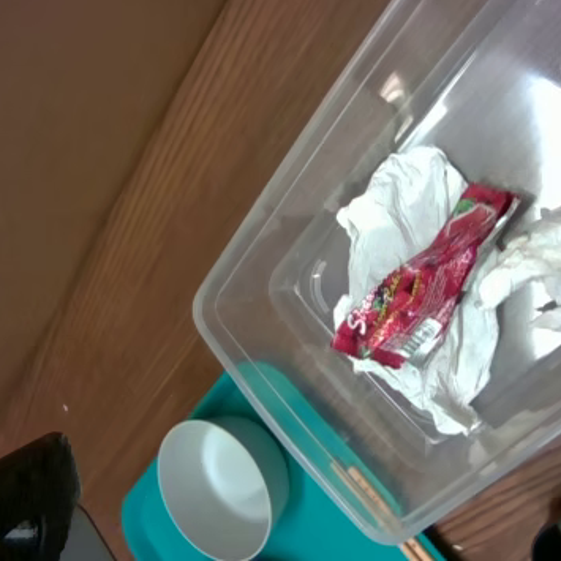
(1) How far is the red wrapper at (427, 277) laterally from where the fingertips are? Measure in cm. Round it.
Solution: The lateral move that lines the hand up with the red wrapper at (427, 277) is 6 centimeters right.
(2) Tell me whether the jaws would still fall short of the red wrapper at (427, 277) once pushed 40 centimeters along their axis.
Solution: No.
